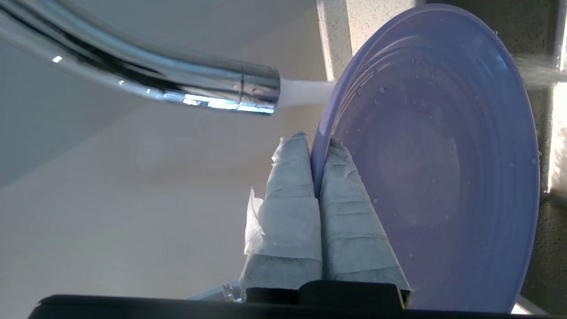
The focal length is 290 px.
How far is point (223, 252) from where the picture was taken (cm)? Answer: 47.9 cm
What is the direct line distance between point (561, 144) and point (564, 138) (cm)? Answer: 0.8 cm
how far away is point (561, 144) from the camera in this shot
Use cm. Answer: 39.3 cm
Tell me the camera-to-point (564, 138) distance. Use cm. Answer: 39.0 cm
